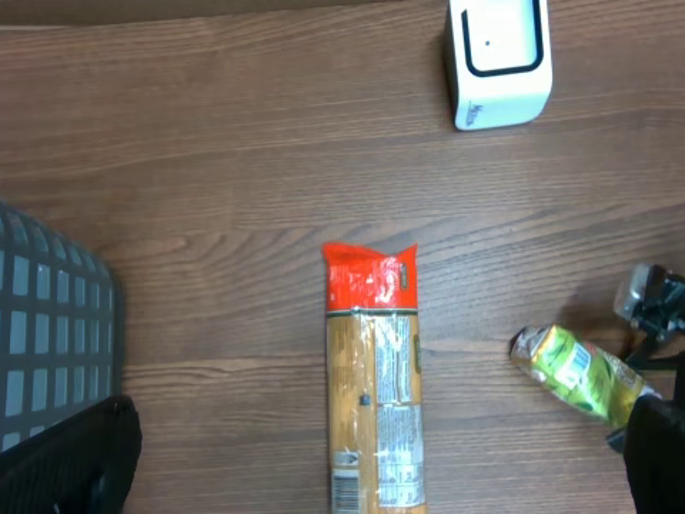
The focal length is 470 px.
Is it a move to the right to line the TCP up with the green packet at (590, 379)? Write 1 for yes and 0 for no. 1
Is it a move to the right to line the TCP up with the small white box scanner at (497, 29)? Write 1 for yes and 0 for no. 1
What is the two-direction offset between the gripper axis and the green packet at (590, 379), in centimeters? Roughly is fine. 18 cm right / 18 cm down
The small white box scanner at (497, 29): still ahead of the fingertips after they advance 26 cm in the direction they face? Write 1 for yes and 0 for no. 1
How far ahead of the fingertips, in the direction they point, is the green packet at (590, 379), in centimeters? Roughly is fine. Around 23 cm
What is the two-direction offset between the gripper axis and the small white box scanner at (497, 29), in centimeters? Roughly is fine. 11 cm right / 8 cm up
